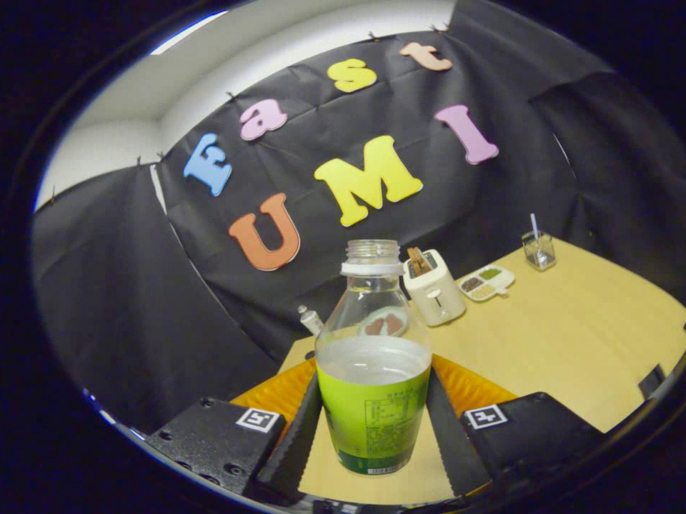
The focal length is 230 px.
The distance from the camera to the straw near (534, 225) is 20.2 in.
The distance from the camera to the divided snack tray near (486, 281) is 23.8 in.
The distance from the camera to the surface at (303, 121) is 30.9 in.
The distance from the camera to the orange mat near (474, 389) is 3.1 in.
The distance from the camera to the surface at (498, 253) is 30.5 in.
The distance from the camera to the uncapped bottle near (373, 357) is 3.8 in.
